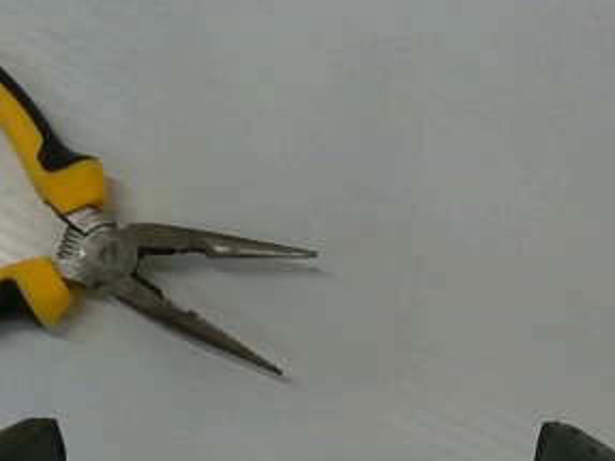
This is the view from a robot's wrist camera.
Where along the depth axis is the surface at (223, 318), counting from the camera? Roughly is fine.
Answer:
25 cm
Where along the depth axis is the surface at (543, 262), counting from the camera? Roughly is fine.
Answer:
27 cm
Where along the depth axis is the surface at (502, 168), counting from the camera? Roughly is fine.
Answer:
28 cm
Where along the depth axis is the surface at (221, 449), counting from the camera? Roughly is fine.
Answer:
24 cm
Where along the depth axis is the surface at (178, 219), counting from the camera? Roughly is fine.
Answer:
25 cm
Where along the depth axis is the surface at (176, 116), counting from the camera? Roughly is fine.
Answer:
26 cm
